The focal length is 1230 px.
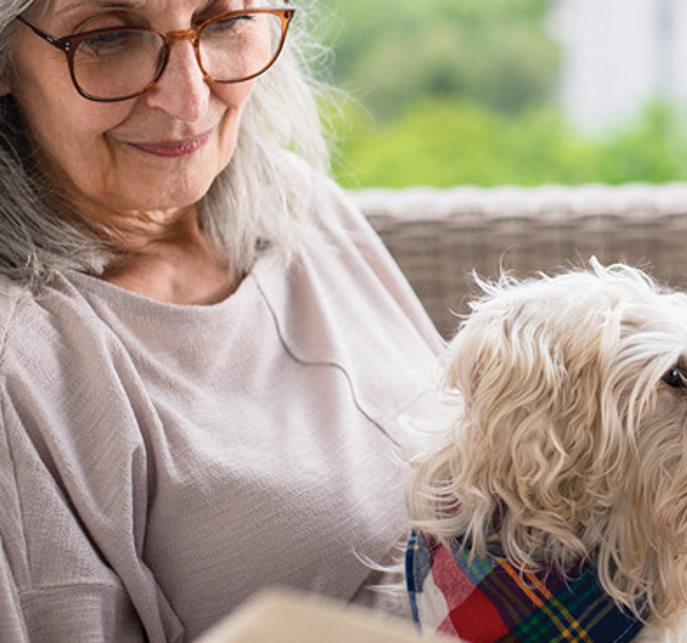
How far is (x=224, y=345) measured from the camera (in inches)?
60.4

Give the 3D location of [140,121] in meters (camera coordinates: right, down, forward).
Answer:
(-0.24, -0.24, 1.49)

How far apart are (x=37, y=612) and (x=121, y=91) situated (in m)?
0.59

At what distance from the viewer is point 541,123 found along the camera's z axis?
3.94m

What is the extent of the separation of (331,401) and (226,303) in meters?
0.18

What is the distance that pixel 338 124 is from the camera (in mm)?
2236

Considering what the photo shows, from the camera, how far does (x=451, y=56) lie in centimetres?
392

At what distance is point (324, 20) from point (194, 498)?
90 centimetres

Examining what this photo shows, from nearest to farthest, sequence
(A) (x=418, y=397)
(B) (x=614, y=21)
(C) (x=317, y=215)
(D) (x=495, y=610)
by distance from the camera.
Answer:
1. (D) (x=495, y=610)
2. (A) (x=418, y=397)
3. (C) (x=317, y=215)
4. (B) (x=614, y=21)

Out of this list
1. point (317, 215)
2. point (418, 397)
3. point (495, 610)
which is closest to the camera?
point (495, 610)

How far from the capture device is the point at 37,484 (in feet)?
4.32

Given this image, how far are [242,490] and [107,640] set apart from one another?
217mm

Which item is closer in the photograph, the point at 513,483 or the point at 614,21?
the point at 513,483

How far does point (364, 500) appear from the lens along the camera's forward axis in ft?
4.89

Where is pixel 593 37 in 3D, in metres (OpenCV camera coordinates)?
(0.80, -0.91, 3.91)

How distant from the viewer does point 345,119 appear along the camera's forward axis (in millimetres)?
2125

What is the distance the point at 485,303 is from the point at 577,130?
258cm

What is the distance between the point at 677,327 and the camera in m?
1.37

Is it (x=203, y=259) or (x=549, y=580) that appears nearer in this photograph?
(x=549, y=580)

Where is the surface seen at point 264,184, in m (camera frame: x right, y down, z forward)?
(-0.11, -0.19, 1.74)

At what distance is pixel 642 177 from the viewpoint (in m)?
3.63

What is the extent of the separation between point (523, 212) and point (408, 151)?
1867mm

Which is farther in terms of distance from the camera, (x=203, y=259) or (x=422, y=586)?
(x=203, y=259)
